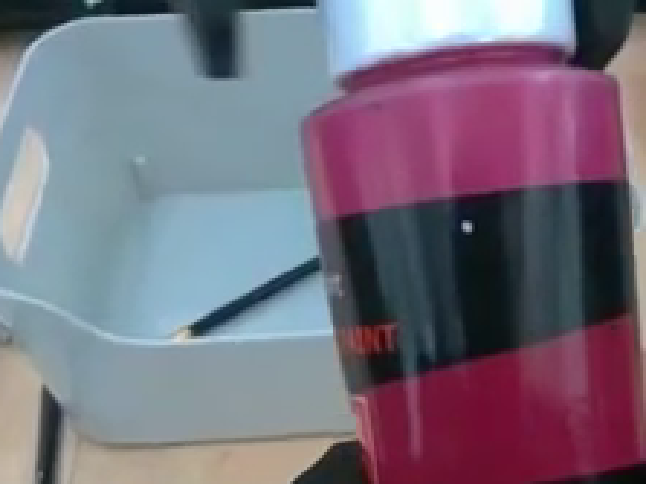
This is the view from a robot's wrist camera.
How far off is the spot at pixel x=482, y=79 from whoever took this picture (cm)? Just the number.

8.6

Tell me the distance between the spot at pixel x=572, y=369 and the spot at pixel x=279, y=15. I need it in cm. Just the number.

28.8

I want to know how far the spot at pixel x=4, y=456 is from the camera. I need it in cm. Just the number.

31.9

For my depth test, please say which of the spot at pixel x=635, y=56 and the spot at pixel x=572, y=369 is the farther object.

spot at pixel x=635, y=56

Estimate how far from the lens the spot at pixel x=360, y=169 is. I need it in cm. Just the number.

8.9

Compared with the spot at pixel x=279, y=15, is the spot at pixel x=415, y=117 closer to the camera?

Yes.

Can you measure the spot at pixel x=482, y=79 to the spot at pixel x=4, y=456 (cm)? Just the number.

27.6

